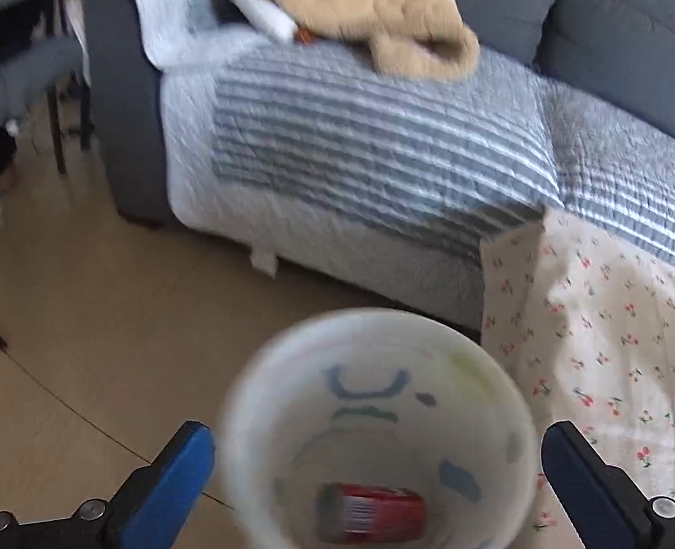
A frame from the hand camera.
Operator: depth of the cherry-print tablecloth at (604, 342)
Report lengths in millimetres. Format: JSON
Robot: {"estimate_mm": 266}
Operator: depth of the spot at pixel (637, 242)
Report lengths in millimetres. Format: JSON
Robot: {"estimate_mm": 373}
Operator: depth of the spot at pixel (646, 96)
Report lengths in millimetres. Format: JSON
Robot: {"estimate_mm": 607}
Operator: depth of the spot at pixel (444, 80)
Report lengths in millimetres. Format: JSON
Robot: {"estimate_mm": 439}
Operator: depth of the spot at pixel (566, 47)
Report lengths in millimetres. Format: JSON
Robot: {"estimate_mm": 642}
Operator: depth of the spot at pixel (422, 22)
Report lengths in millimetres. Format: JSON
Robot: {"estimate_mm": 427}
